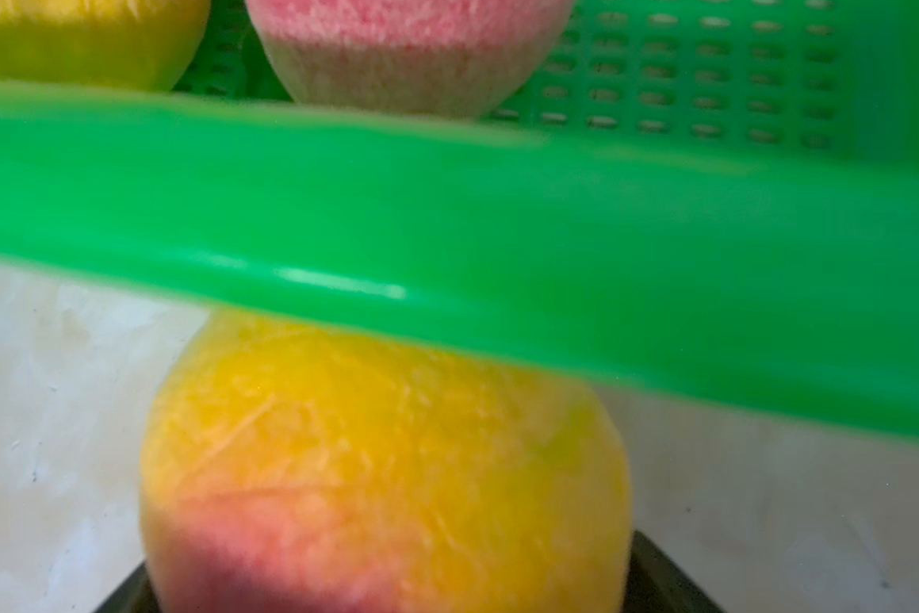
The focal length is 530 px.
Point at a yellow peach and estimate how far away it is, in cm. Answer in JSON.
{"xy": [379, 505], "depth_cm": 6.3}
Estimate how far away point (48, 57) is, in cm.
11.1
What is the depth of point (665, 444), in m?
0.117
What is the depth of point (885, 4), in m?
0.126
